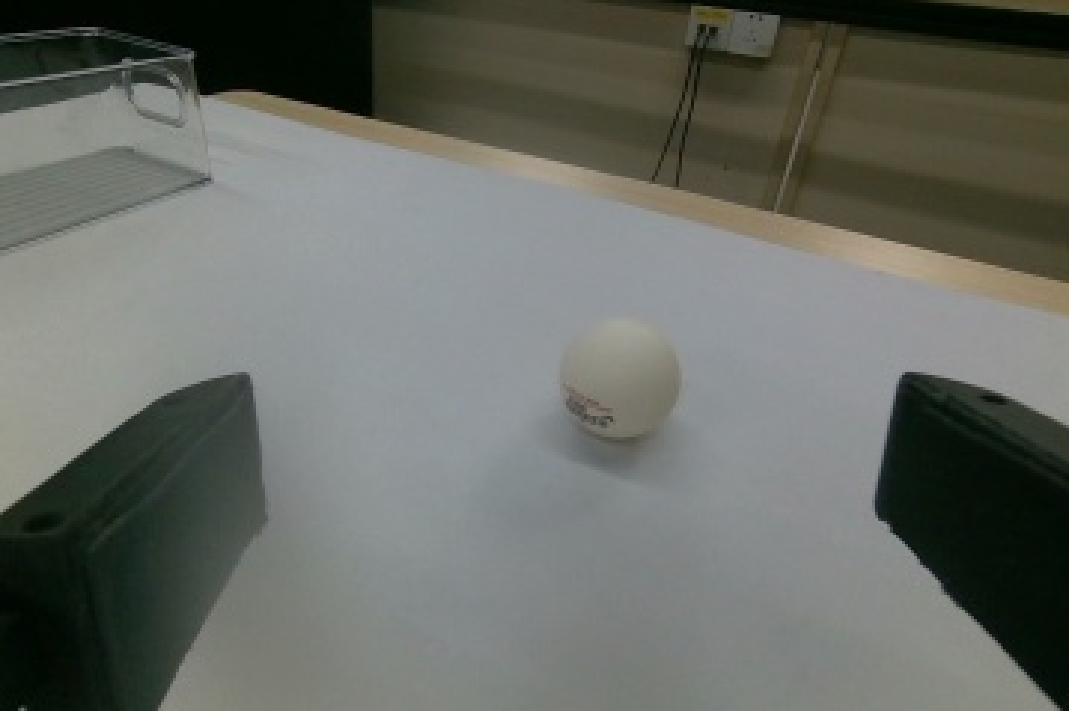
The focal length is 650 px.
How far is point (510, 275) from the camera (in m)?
0.316
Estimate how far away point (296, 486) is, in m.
0.198
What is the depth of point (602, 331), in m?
0.213
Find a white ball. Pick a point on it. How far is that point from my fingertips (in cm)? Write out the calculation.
Where the fingertips would meet: pixel (561, 402), depth ≈ 11.2 cm
White ball: pixel (620, 364), depth ≈ 20.4 cm
Forward = object depth - fingertip depth = 20.4 - 11.2 = 9.2 cm
Right of the fingertips ≈ 2.6 cm
Down from the fingertips ≈ -0.5 cm
Distance = √(forward² + right² + down²) = √(9.2² + 2.6² + (-0.5)²) = 9.6 cm
